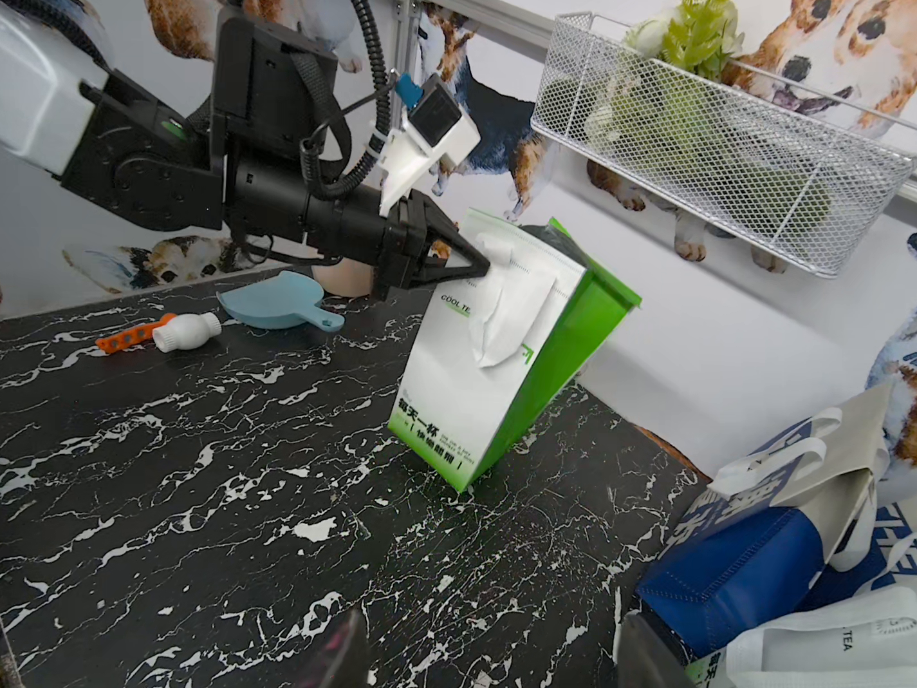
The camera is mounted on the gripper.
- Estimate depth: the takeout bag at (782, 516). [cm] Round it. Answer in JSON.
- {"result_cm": 36}
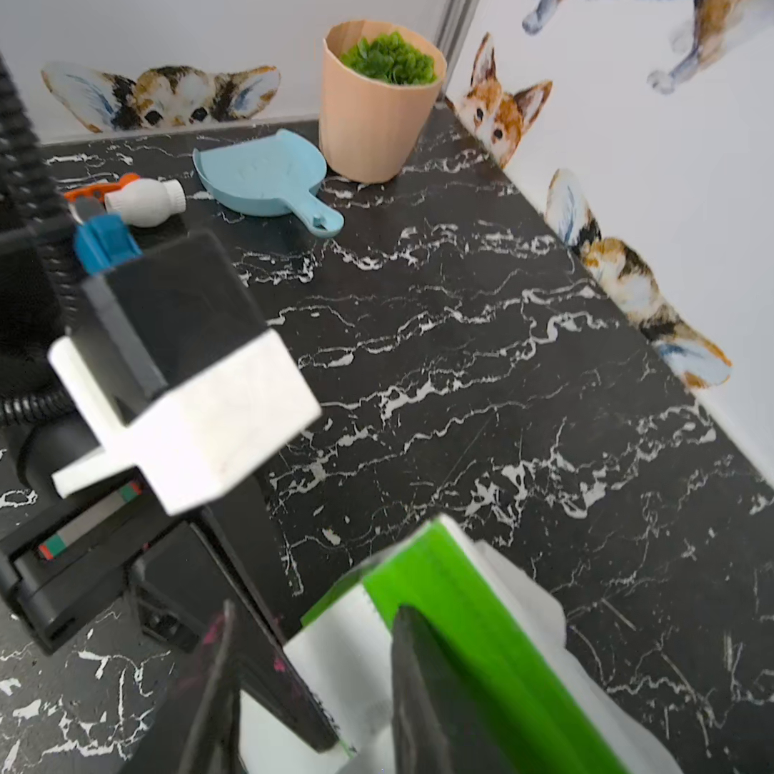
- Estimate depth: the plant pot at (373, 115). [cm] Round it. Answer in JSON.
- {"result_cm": 50}
